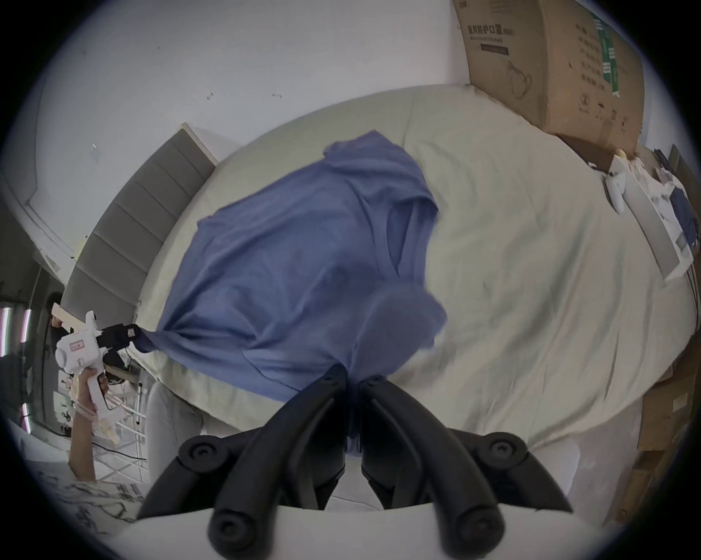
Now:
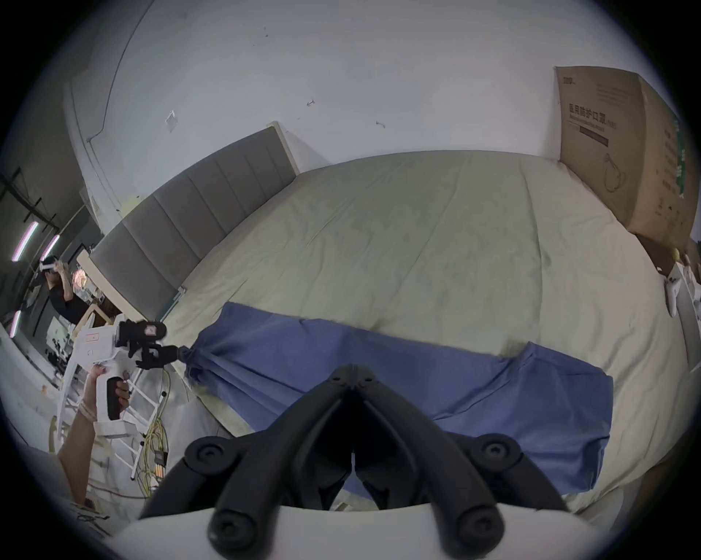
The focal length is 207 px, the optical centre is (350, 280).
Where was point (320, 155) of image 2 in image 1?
[232, 141]
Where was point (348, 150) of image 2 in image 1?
[255, 128]
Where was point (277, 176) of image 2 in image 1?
[196, 173]
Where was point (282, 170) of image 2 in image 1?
[200, 166]
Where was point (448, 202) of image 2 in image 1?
[323, 152]
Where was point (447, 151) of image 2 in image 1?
[345, 102]
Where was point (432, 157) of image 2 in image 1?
[328, 112]
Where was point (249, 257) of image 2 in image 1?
[177, 256]
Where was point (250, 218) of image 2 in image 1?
[179, 220]
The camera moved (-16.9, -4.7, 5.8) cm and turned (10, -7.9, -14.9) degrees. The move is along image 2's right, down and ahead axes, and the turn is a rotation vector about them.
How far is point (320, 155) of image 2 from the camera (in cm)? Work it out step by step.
Same point in image 1: (232, 141)
Lens distortion: too large to triangulate
Depth: about 106.4 cm
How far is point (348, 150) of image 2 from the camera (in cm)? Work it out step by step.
Same point in image 1: (255, 128)
Lens distortion: too large to triangulate
Depth: about 99.3 cm
